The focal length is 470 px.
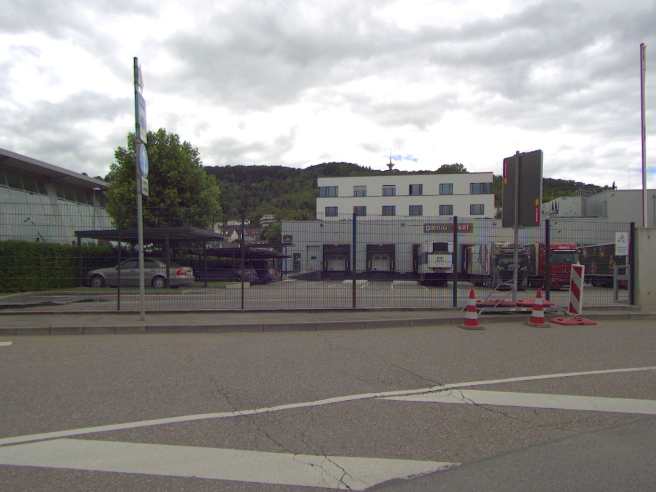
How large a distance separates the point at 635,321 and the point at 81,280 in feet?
67.2

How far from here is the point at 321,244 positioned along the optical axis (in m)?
59.0

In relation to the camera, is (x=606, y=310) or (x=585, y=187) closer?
(x=606, y=310)

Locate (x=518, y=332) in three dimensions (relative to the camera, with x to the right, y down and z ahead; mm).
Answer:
(3637, 1610, 9404)

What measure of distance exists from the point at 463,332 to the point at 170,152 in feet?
72.3

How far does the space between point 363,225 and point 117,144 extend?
36.5m

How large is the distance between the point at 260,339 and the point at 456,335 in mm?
3407

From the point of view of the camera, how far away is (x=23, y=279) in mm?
16893

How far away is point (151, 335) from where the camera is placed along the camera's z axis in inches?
286

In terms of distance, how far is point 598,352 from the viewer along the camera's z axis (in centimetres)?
744

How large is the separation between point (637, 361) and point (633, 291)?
6792mm

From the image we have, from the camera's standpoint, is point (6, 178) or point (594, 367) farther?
point (6, 178)

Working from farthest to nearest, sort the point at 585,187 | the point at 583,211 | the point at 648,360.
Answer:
the point at 585,187 → the point at 583,211 → the point at 648,360

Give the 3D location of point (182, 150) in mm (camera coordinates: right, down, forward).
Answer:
(-8478, -5318, 27136)

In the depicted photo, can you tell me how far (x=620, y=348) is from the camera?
305 inches

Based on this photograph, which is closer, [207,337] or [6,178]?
[207,337]

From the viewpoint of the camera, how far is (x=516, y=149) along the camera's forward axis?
11.2 m

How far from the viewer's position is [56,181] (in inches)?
1754

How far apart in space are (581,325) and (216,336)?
23.9ft

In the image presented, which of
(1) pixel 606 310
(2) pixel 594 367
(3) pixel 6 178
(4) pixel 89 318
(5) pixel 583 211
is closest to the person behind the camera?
(2) pixel 594 367

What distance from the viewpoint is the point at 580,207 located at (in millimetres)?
61903

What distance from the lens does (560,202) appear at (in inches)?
2303

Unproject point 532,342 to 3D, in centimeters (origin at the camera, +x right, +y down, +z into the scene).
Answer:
(335, 154, 806)
